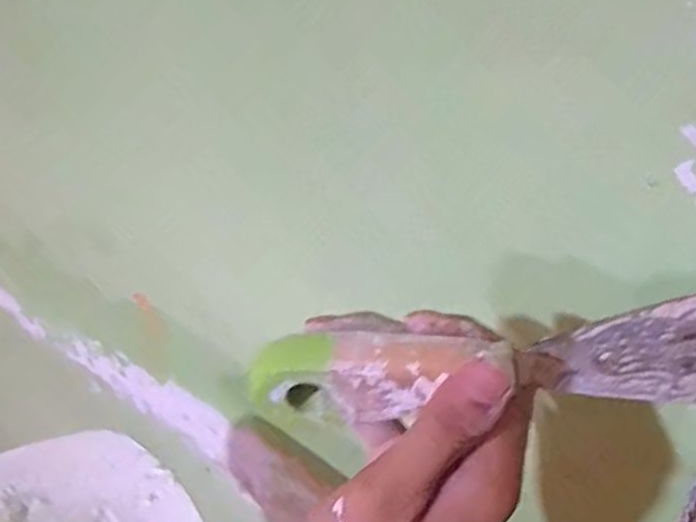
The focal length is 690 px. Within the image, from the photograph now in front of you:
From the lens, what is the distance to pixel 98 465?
487 mm

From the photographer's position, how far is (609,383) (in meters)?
0.225

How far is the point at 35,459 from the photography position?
0.488 meters

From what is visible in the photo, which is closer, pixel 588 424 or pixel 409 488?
pixel 409 488

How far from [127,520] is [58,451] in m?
0.076

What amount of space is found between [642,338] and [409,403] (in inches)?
3.10

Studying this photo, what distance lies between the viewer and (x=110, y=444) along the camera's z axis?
1.623ft

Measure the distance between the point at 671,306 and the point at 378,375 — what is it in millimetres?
95

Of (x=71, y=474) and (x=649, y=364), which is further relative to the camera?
(x=71, y=474)

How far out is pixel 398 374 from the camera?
224 millimetres

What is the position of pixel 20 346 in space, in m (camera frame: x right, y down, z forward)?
(-1.040, 0.275, 2.341)

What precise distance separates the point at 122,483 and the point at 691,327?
39.3cm

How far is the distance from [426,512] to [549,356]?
0.063 m

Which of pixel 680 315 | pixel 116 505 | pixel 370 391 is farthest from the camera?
pixel 116 505

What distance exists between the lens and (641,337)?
21.2 cm

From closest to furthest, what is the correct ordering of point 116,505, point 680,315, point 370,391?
point 680,315 < point 370,391 < point 116,505

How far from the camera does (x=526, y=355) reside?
22.2cm

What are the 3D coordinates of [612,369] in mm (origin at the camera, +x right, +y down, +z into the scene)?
(88, 36, 221)

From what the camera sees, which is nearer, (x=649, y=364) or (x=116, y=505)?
(x=649, y=364)

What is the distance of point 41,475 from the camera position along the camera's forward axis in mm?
482

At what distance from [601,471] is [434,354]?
0.322 meters

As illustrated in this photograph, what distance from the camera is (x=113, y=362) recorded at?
0.754m

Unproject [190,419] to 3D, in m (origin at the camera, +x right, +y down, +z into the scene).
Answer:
(-0.151, 0.155, 0.694)
